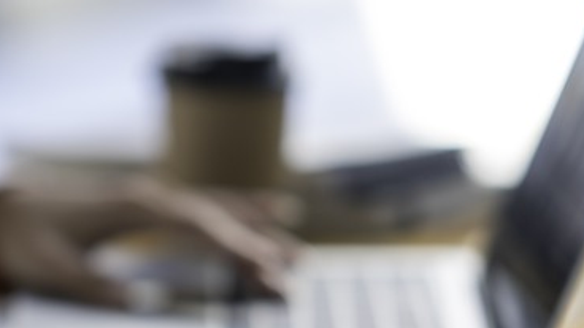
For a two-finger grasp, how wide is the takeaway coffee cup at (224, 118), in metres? approx. 0.09 metres
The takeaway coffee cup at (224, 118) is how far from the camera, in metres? approx. 1.38 metres
